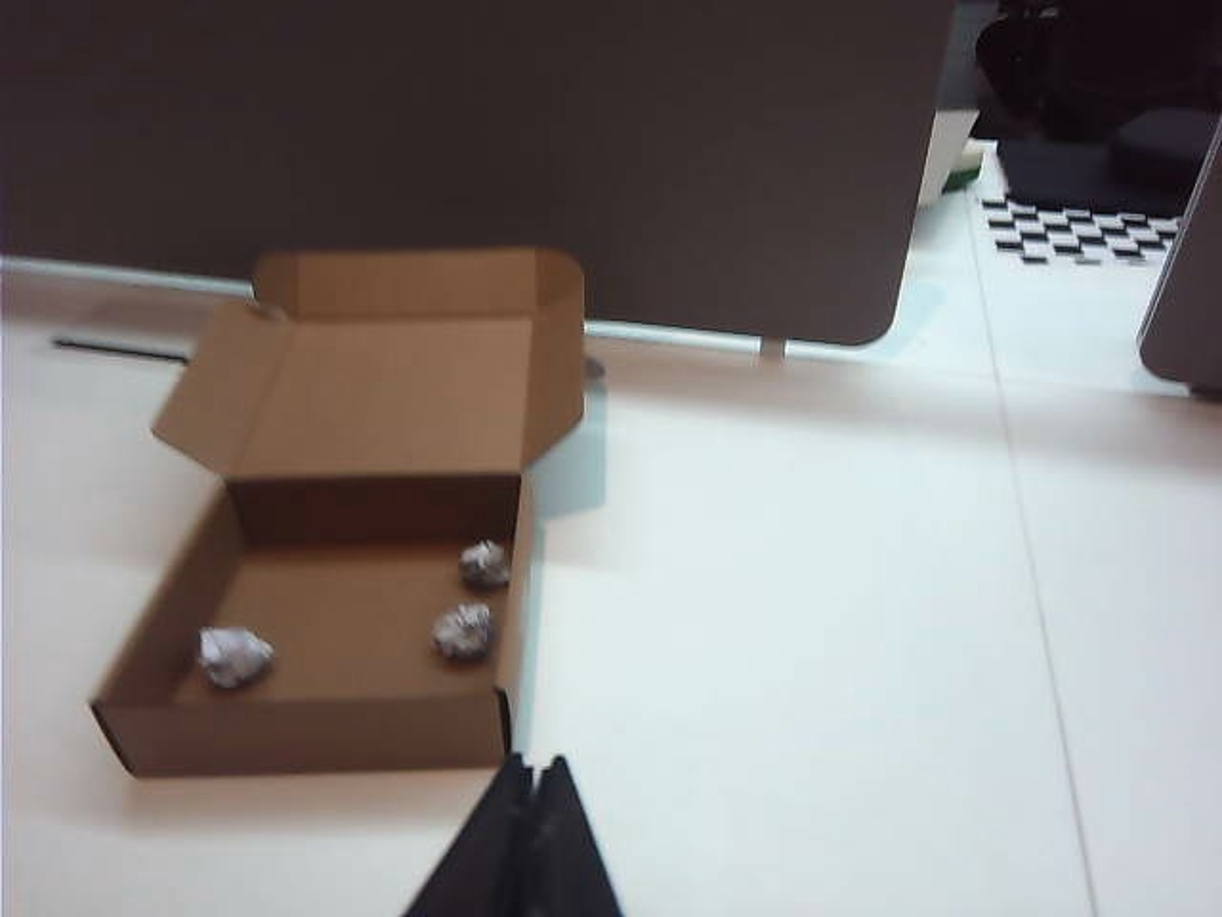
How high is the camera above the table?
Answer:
Approx. 0.412 m
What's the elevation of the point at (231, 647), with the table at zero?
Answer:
Approx. 0.030 m
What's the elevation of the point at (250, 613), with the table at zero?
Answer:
Approx. 0.000 m
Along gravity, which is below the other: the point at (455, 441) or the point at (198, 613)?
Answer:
The point at (198, 613)
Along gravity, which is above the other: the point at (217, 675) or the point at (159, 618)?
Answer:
The point at (159, 618)
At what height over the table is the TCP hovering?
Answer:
Approx. 0.326 m
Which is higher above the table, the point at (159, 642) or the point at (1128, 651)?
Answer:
The point at (159, 642)
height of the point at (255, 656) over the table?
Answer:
Approx. 0.022 m
